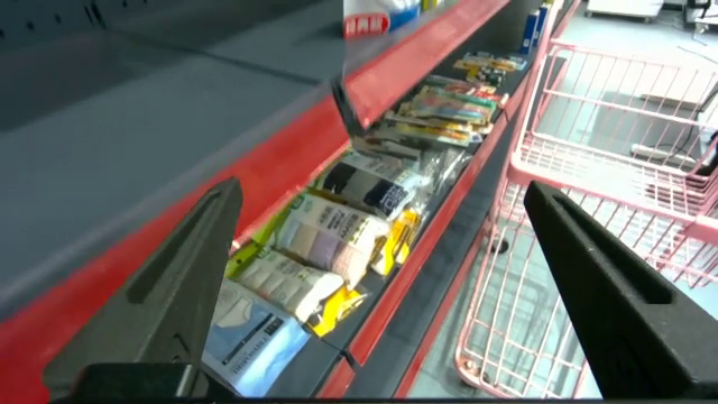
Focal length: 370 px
What is the direct line distance between the shelf at (168, 101) and the spot at (371, 72)? -> 15.2cm
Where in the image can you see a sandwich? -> Not in frame
